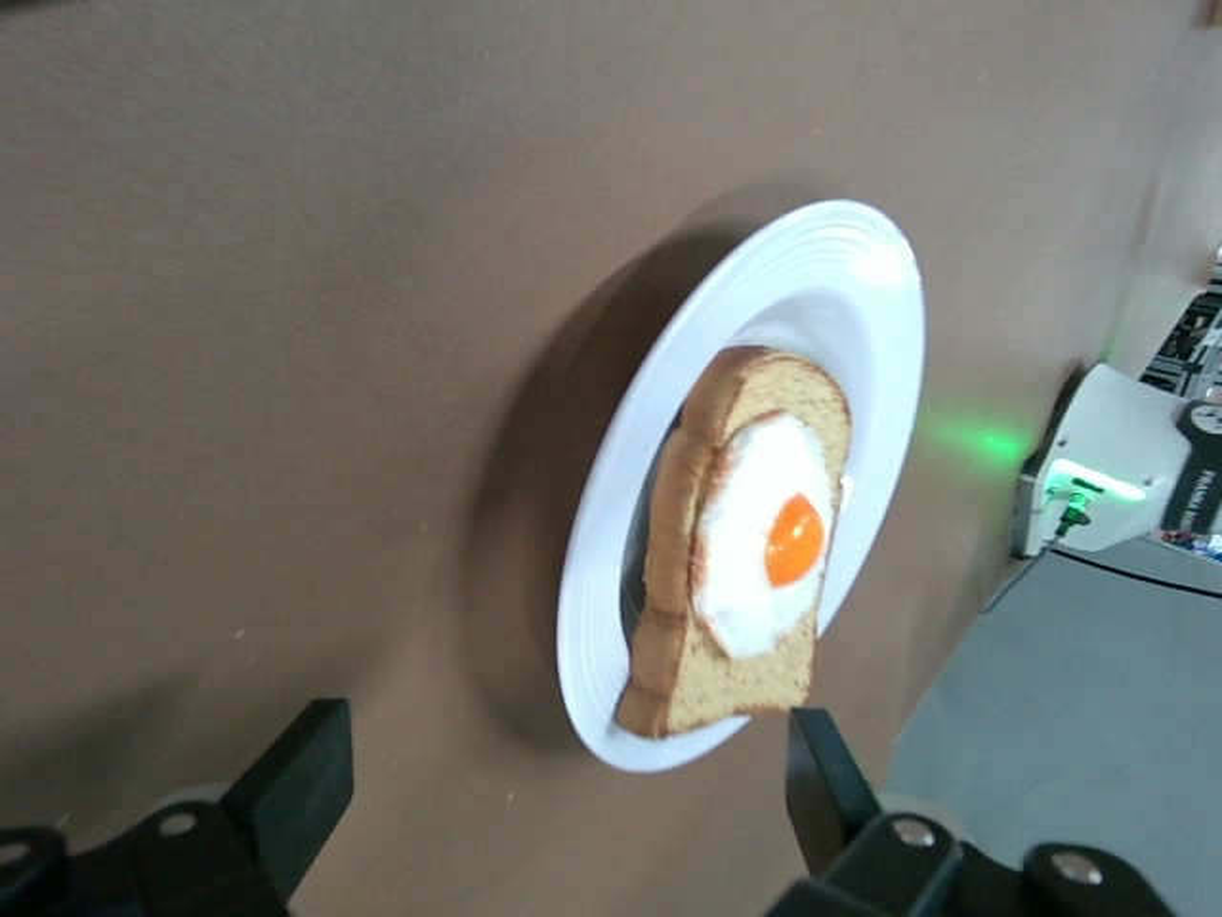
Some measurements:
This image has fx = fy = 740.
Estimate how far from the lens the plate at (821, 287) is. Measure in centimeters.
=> 25.4 cm
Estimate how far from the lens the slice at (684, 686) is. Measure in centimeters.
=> 24.7 cm
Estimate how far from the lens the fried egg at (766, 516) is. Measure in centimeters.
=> 25.5 cm
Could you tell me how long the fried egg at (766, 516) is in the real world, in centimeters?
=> 8.9 cm
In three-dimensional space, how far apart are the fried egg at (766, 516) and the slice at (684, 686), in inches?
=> 2.5 in
